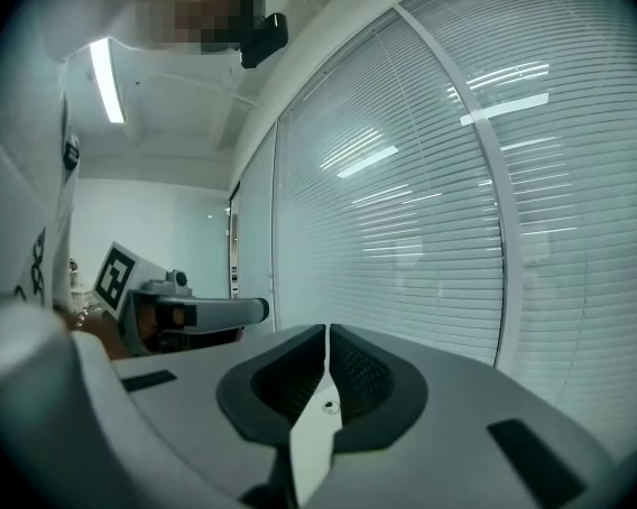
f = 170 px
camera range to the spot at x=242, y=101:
64 inches
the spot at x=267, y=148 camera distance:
49 inches
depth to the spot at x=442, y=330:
13 inches
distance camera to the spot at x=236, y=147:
100 inches
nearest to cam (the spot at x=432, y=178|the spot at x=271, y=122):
the spot at x=432, y=178
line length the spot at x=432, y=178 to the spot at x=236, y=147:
129 inches
